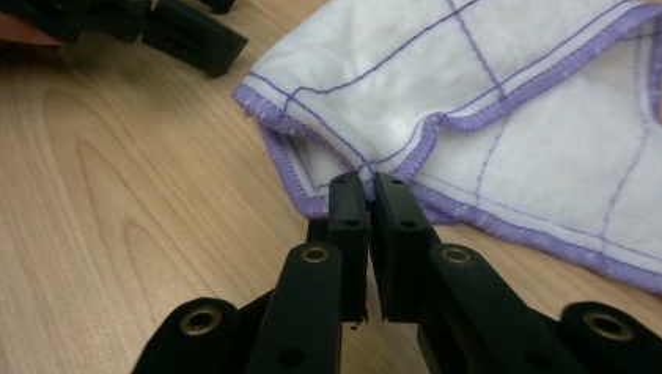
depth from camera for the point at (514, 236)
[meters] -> Around 0.127 meters.
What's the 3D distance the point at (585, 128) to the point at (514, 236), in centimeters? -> Around 5.7 centimeters.
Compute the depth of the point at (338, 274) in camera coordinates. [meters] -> Around 0.065 meters.
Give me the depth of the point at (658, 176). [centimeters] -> Around 11.5 centimeters.
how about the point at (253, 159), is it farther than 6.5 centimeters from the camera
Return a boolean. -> True
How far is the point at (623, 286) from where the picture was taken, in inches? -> Around 4.8 inches.
